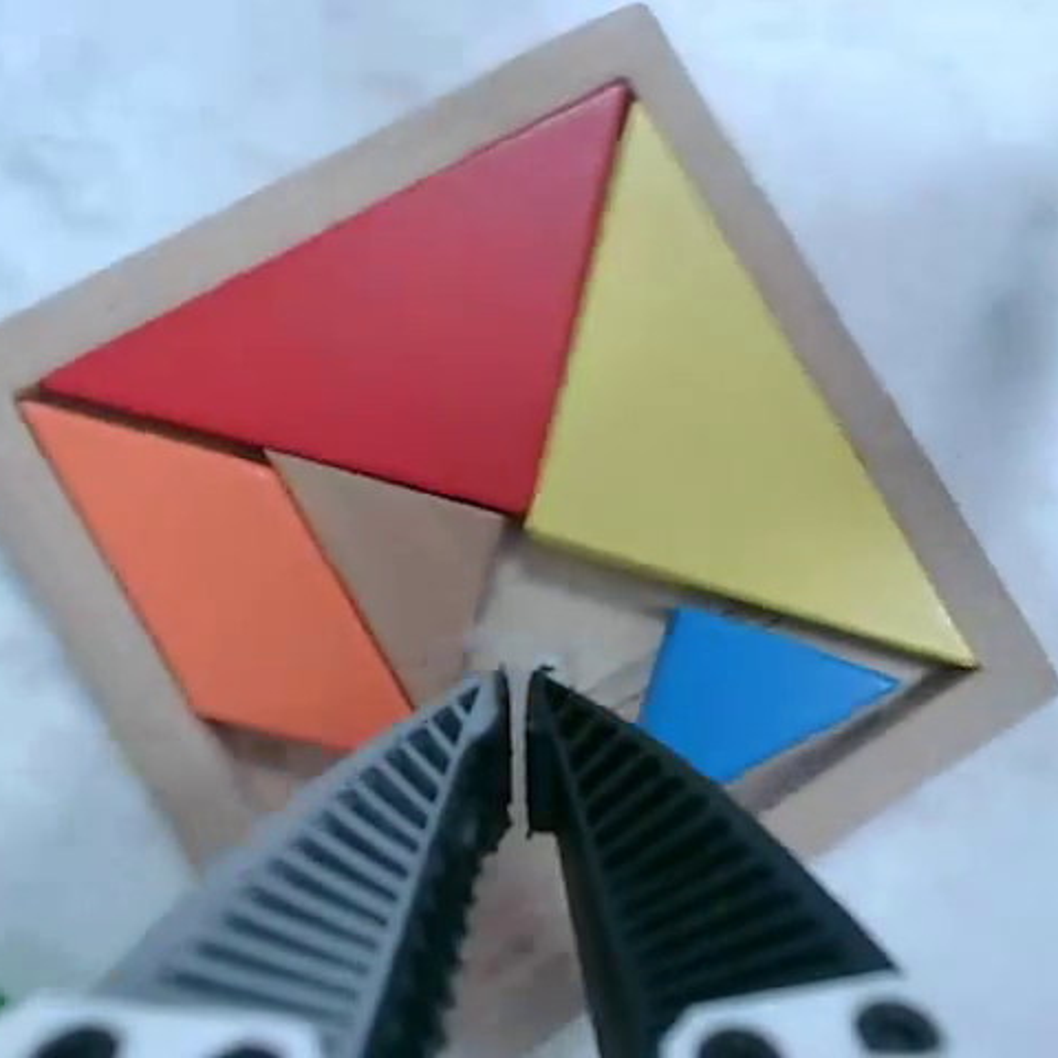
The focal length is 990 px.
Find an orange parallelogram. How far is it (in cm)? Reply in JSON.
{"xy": [217, 574], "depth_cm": 13.8}
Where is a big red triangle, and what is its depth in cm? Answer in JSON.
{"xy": [382, 331], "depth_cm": 14.3}
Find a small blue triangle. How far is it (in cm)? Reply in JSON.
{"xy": [746, 688], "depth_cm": 14.5}
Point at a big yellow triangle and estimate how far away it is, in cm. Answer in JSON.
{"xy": [715, 430], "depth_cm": 14.6}
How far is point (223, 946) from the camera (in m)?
0.08
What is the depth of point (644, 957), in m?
0.09
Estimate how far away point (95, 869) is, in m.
0.14
